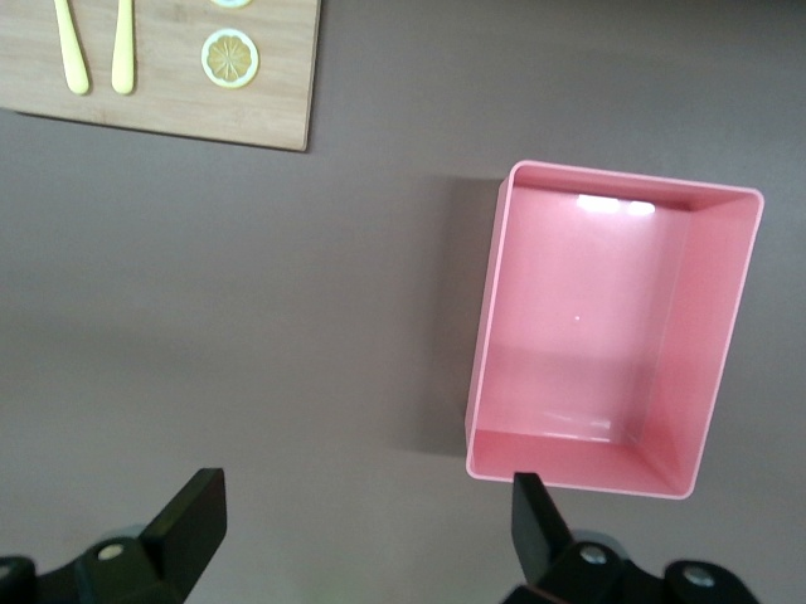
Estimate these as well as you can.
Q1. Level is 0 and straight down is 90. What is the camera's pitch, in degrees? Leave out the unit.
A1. 80

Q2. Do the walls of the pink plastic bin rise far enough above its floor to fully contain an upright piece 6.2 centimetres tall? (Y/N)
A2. Y

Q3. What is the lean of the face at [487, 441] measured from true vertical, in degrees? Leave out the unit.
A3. 4

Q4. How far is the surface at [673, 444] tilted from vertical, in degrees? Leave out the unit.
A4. 3

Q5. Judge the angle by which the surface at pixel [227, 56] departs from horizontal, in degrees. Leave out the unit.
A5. 1

